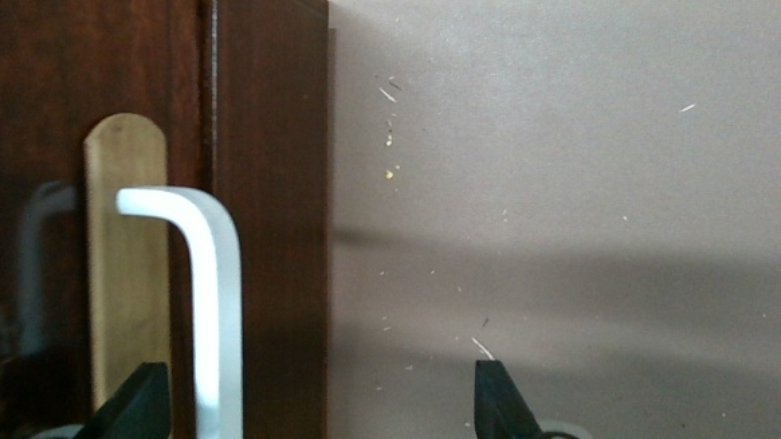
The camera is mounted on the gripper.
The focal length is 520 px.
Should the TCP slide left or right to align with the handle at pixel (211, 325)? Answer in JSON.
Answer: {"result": "left"}
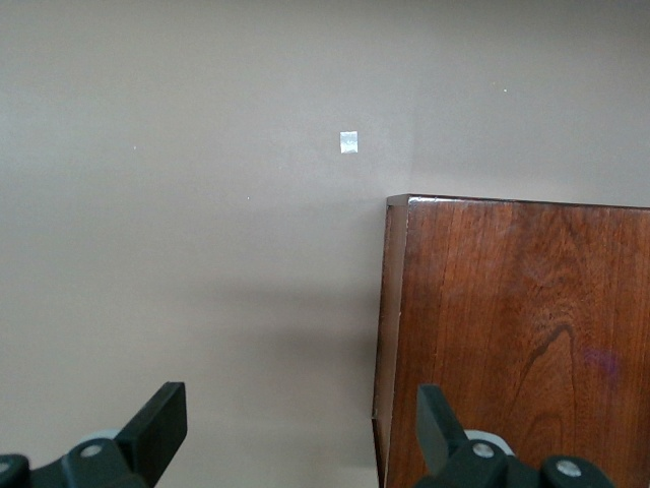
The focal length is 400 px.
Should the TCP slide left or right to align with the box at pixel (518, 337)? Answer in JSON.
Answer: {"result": "right"}
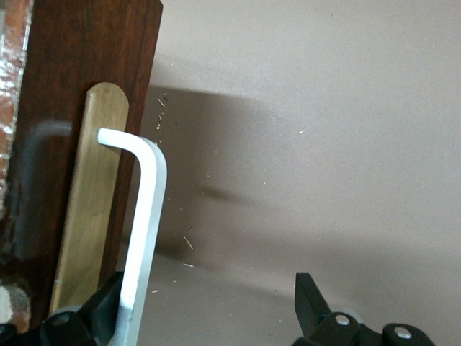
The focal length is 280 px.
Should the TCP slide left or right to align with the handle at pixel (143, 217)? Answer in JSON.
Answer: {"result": "left"}
